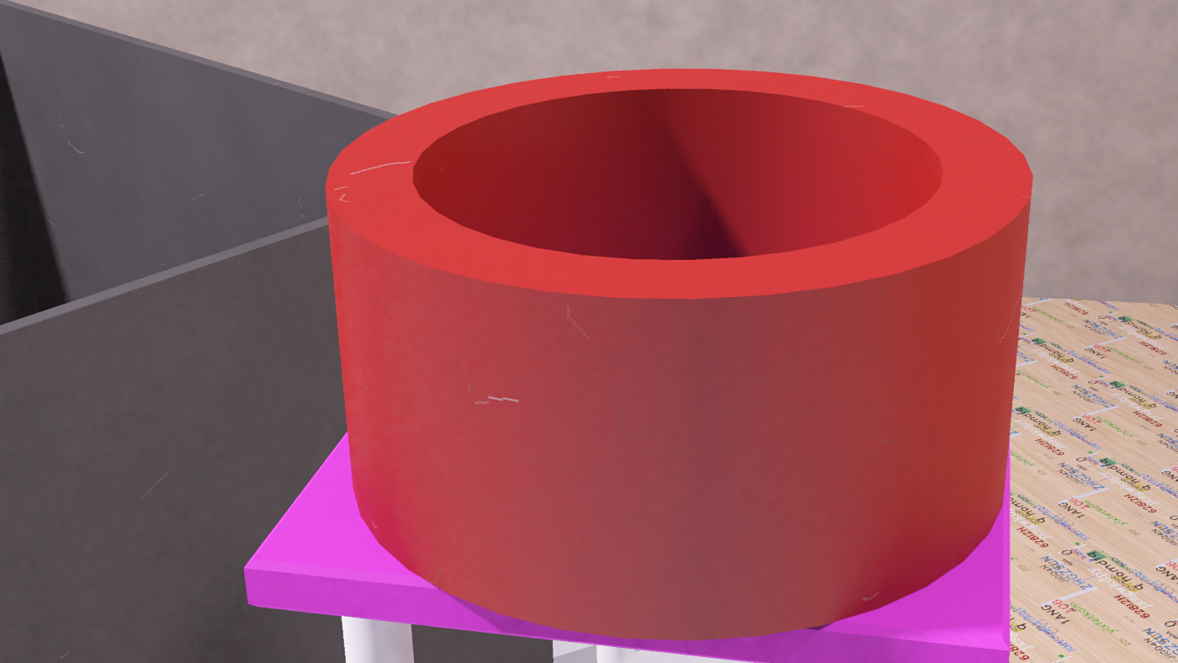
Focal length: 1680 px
Camera distance of pixel <777, 499>?
(a) 8 inches (b) 16 inches (c) 2 inches (d) 4 inches
Answer: (a) 8 inches
What's the z-distance of pixel <1167, 140> from the camera?
(a) 112 inches (b) 239 inches
Answer: (a) 112 inches
Out of pixel <613, 158> and pixel <261, 480>, which is closer in?
(a) pixel <613, 158> (b) pixel <261, 480>
Answer: (a) pixel <613, 158>
From where the camera is, is pixel <1055, 230> the more distant one compared to pixel <187, 530>?
(a) Yes (b) No
Answer: (a) Yes
